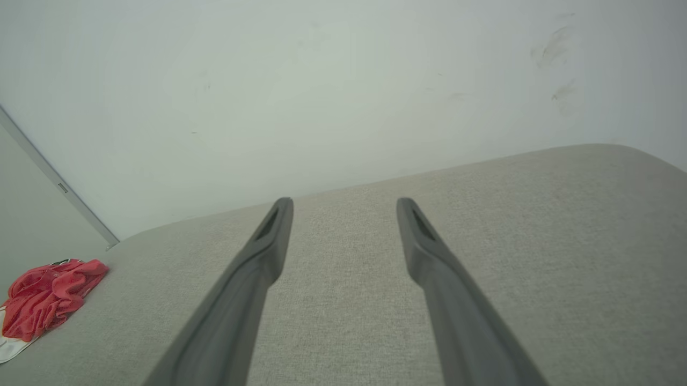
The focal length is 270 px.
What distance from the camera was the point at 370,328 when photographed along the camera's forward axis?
0.24 m

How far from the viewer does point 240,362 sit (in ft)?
0.20

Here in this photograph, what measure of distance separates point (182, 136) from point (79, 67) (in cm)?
31.5

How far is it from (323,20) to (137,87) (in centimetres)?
51.8

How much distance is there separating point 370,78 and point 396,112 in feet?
0.32

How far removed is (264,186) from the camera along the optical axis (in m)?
0.76

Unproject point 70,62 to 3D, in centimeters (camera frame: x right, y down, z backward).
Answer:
(-71.7, -33.4, -65.2)

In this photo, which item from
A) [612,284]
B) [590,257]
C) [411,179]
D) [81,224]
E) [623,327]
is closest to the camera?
[623,327]

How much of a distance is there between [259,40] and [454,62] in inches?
16.42

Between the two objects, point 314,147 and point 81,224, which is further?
point 81,224

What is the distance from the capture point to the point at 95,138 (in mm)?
764

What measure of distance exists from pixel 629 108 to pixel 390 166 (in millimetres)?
520

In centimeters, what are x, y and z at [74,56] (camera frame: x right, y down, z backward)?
(-69.4, -34.5, -64.1)

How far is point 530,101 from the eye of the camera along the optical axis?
54.3 cm

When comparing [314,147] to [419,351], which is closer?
[419,351]

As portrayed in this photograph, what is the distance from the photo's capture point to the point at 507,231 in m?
0.29

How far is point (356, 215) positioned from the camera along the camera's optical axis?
39.8 centimetres

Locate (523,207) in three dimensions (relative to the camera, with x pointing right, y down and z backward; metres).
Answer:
(0.220, 0.022, -0.311)

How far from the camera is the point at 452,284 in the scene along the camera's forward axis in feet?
0.23

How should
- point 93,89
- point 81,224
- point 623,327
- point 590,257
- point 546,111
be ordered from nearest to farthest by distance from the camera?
point 623,327
point 590,257
point 546,111
point 93,89
point 81,224

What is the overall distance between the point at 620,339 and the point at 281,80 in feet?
2.14

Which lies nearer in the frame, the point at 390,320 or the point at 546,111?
the point at 390,320

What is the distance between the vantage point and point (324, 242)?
36.3cm
